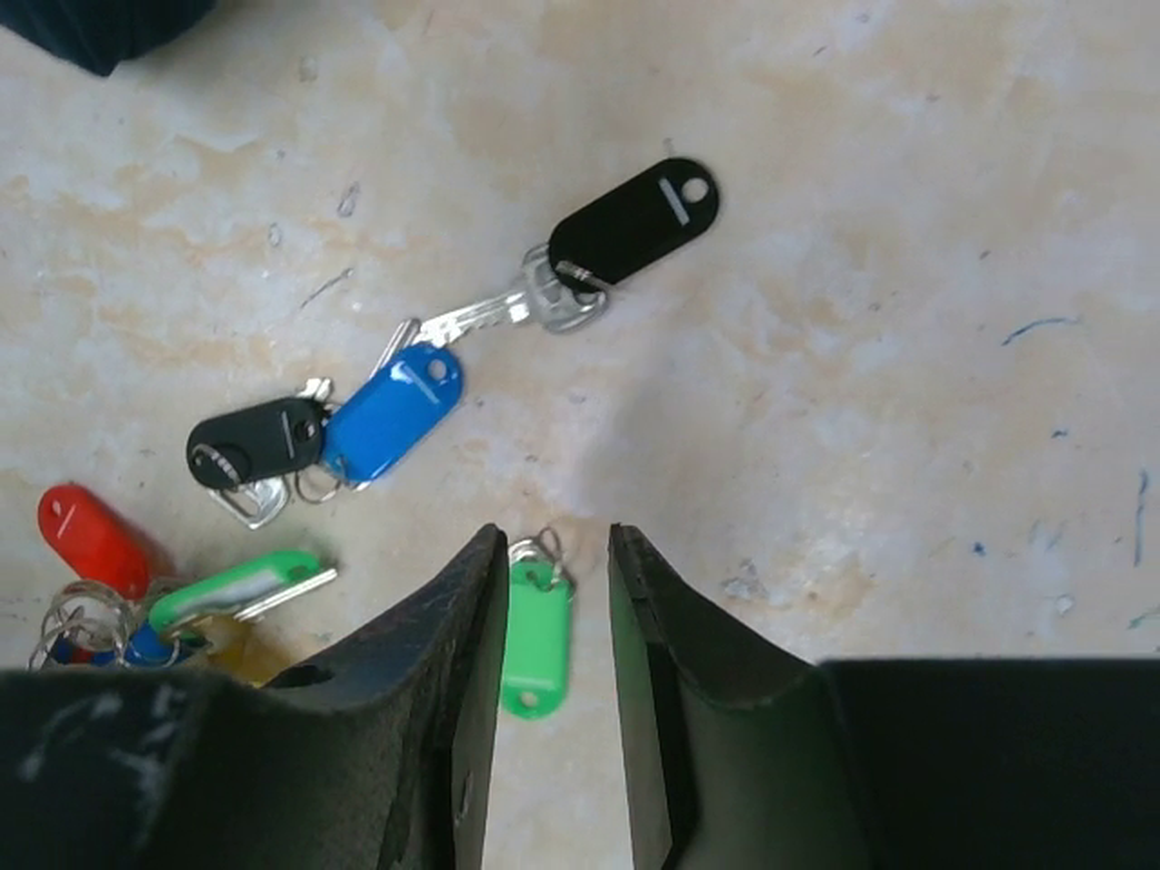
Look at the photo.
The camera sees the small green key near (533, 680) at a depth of 206 mm.
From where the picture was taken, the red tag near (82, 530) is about 223 mm away.
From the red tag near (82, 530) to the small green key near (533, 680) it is 151 mm.
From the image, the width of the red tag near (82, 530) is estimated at 21 mm.
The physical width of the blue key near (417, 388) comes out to 22 mm.
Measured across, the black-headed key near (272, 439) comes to 21 mm.
